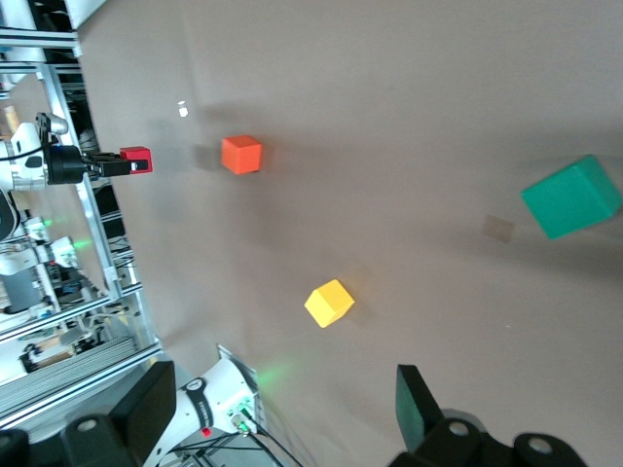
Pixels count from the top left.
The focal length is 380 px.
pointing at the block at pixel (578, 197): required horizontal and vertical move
0.222 meters right and 0.074 meters up.

